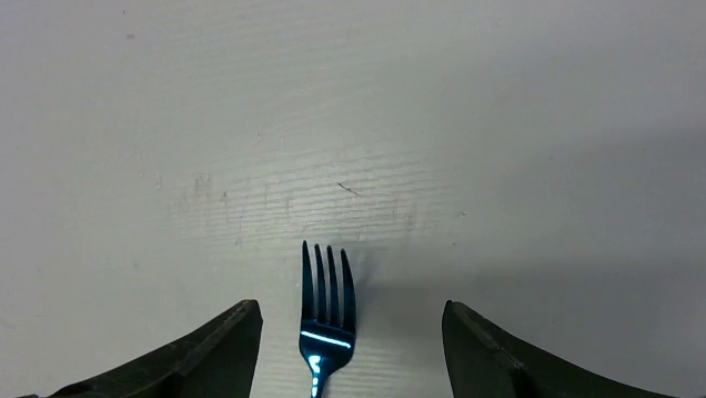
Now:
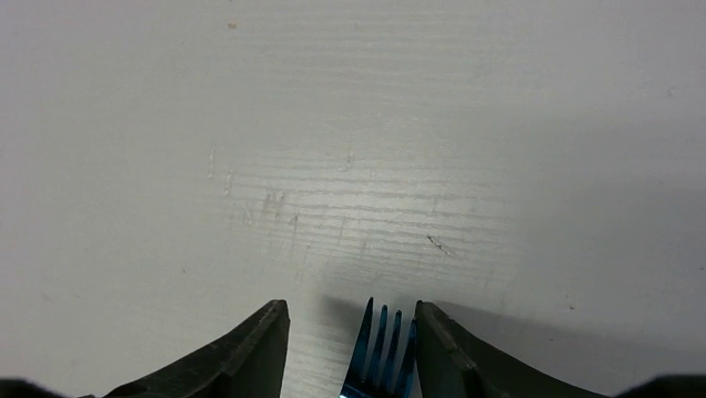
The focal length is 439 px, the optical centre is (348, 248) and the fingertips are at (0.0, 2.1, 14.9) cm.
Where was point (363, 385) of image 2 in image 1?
[317, 317]
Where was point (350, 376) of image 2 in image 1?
[305, 313]
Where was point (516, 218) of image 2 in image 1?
[406, 151]
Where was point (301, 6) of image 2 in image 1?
[188, 7]
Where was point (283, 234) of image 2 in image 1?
[217, 211]
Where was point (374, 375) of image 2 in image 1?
[324, 306]
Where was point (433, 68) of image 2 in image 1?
[312, 40]
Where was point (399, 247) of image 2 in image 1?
[316, 198]
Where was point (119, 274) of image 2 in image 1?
[75, 285]
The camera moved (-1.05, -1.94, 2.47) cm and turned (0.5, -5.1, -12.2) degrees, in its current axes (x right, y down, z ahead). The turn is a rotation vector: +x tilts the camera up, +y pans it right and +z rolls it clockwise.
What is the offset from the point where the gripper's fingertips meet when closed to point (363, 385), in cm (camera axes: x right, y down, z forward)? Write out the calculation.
Same point in image 1: (317, 317)
Lens distortion: small
With the camera's turn undone = (317, 317) rotated by (-0.5, 5.1, 12.2) degrees = (342, 317)
Parallax in y = 317 - 385 = -68 px
Pixels from centre = 317 - 248 = 69 px
Depth = (focal length * move down - pixels from centre * move ahead) / parallax = (439 * (-1.94) - 69 * 2.47) / (-68) = (-851.66 - 170.43) / (-68) = -1022.09 / (-68) = 15.0 cm
Right of the camera = (x - centre x) * depth / focal length = (363 - 348) * 15.0 / 439 = 0.5 cm
Down from the camera = (y - centre y) * depth / focal length = (385 - 248) * 15.0 / 439 = 4.7 cm
Offset = (right, down, depth) - fingertips = (0.5, 4.7, 15.0) - (0.0, 2.1, 14.9) = (0.5, 2.6, 0.1) cm
Would the fingertips close on that exact spot? maybe
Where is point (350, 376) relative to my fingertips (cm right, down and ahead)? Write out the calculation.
Same point in image 1: (305, 313)
Lens distortion: small
With the camera's turn undone = (305, 313) rotated by (-0.5, 5.1, 12.2) degrees = (331, 310)
Parallax in y = 310 - 376 = -66 px
Pixels from centre = 310 - 248 = 62 px
Depth = (focal length * move down - pixels from centre * move ahead) / parallax = (439 * (-1.94) - 62 * 2.47) / (-66) = (-851.66 - 153.14) / (-66) = -1004.8 / (-66) = 15.2 cm
Right of the camera = (x - centre x) * depth / focal length = (350 - 348) * 15.2 / 439 = 0.1 cm
Down from the camera = (y - centre y) * depth / focal length = (376 - 248) * 15.2 / 439 = 4.4 cm
Offset = (right, down, depth) - fingertips = (0.1, 4.4, 15.2) - (0.0, 2.1, 14.9) = (0.1, 2.3, 0.3) cm
Would the fingertips close on that exact spot? maybe
